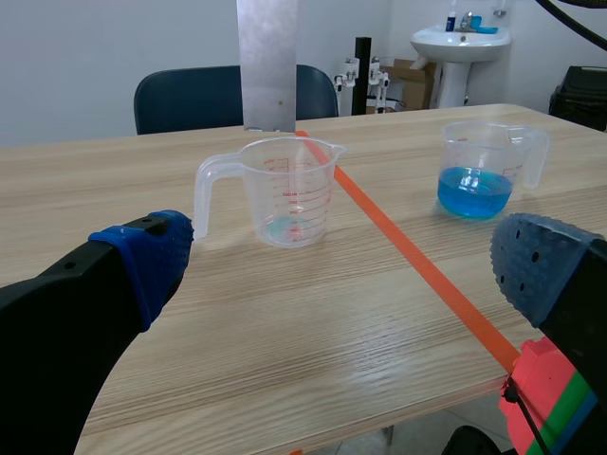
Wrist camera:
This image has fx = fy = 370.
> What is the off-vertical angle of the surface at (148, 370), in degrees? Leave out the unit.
90
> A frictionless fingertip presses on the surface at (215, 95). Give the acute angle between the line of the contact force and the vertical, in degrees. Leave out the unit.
61
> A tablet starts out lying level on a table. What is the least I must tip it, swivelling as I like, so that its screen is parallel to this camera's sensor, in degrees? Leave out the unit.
58
